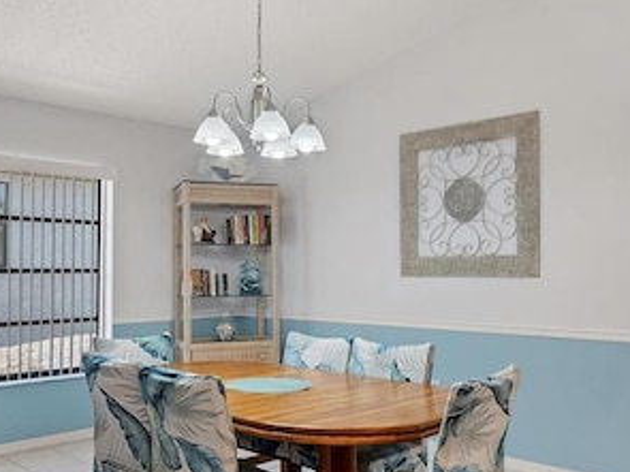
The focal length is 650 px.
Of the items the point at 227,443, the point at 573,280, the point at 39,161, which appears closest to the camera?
the point at 227,443

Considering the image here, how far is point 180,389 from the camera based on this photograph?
2047 mm

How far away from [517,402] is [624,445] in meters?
0.66

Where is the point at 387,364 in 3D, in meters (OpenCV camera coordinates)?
(0.36, 0.64, 3.13)

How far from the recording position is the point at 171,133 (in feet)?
17.3

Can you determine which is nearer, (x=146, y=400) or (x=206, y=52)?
(x=146, y=400)

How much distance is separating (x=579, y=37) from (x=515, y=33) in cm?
40

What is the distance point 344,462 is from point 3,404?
9.73ft

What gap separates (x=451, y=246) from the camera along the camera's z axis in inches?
170

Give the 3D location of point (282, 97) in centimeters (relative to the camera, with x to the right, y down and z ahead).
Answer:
(-24, -104, 508)

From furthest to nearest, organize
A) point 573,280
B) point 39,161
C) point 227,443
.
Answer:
point 39,161, point 573,280, point 227,443

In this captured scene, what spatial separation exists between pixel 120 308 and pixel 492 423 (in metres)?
3.54

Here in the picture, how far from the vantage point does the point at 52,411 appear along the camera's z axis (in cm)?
448

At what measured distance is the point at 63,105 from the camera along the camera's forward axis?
4653mm

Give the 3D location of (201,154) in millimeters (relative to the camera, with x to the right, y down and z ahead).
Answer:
(-939, -653, 5456)

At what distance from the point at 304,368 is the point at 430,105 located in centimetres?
214

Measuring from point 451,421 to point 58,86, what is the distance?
3.56 meters

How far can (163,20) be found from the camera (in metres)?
3.83

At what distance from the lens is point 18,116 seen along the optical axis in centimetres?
444

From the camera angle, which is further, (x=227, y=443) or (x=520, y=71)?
(x=520, y=71)

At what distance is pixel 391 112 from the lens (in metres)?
4.75

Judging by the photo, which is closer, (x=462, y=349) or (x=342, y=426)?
(x=342, y=426)

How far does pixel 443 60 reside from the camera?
4476 mm
